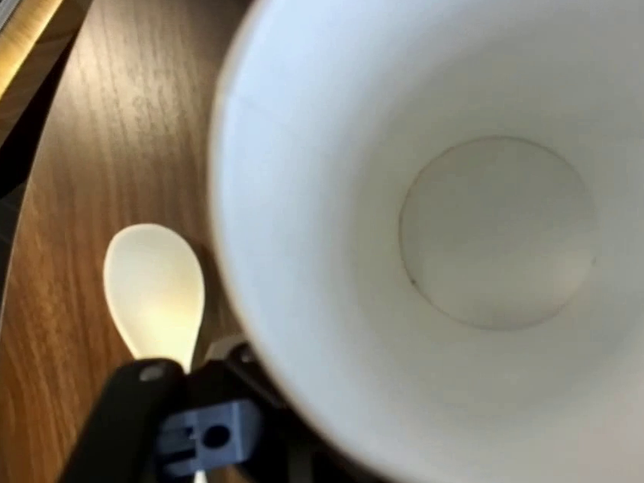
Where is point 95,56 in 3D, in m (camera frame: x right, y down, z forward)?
(-0.087, -0.071, 0.220)

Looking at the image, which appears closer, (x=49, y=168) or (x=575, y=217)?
(x=575, y=217)

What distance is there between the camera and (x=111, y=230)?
21.3 cm

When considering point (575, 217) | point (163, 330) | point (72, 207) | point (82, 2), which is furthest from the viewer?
point (82, 2)

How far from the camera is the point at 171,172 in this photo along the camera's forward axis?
209 mm

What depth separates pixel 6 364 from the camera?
0.22m

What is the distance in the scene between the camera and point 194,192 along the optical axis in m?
0.21

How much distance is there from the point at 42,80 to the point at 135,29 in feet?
1.23

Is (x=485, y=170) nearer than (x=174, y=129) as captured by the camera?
Yes

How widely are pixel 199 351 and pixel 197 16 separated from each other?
0.12 metres

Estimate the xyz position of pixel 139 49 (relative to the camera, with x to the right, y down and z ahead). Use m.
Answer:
(-0.069, -0.073, 0.216)

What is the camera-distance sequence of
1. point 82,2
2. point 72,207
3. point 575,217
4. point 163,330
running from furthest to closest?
point 82,2 → point 72,207 → point 163,330 → point 575,217

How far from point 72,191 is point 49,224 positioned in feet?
0.05

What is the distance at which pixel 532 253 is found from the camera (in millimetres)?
173

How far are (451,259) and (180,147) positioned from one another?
0.348 ft

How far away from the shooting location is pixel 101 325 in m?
0.21

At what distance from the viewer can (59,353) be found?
21.5 cm

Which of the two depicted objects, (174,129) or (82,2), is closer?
(174,129)

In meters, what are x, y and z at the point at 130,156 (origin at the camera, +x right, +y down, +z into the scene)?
(-0.072, -0.032, 0.213)

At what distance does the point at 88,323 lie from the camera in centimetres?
21.3

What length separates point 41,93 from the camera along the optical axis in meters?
0.55

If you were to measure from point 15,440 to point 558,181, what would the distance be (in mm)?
216

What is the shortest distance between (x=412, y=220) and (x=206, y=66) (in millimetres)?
95
